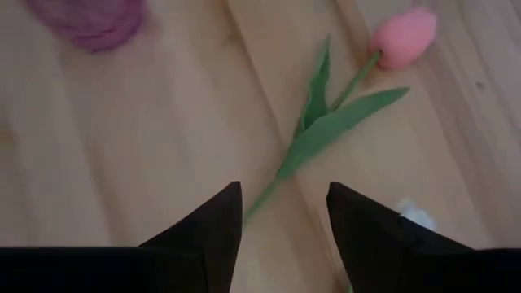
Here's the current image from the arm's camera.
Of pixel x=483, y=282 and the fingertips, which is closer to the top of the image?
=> The fingertips
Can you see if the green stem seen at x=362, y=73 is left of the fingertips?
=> No
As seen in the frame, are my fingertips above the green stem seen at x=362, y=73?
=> No
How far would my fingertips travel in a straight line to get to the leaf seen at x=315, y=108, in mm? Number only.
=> 96
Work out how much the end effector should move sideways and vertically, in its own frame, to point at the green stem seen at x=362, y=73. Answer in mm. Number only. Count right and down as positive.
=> 62, -38
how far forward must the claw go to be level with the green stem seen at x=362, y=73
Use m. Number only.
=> 0.104
